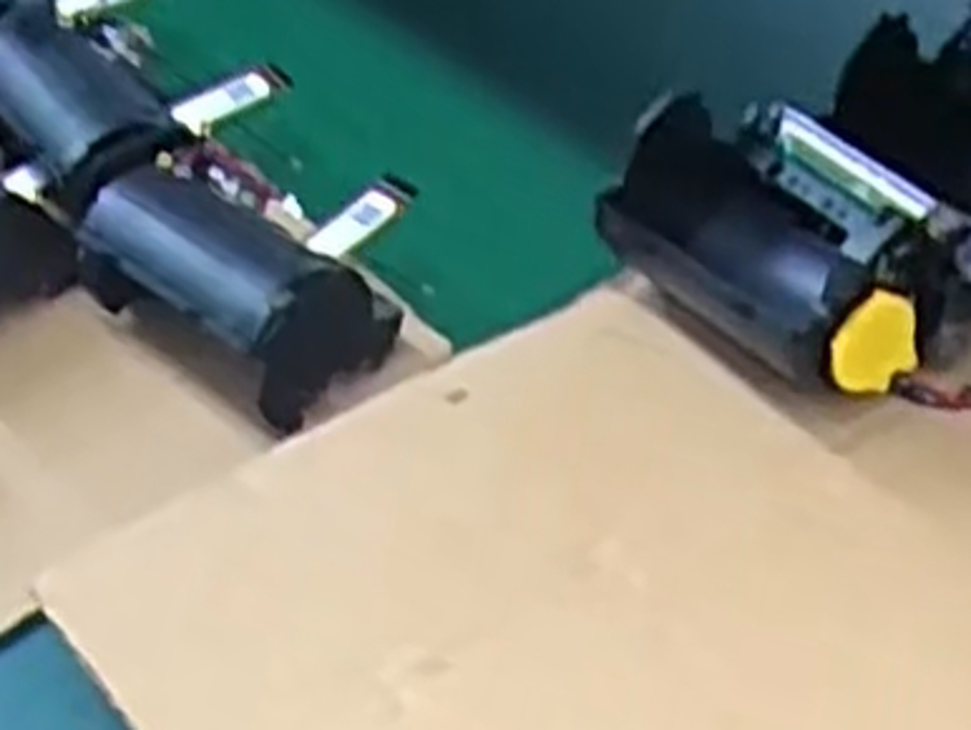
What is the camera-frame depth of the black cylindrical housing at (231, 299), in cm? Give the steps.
Opposite edges: (100, 187), (359, 372)
True size parallel to the image plane: about 7.7 cm
Size in pixels = sqrt((359 - 100)^2 + (372 - 187)^2) = 318 px
Focal length: about 1740 px
Depth = focal length * true size / size in pixels = 1740 * 7.7 / 318 = 42.1 cm
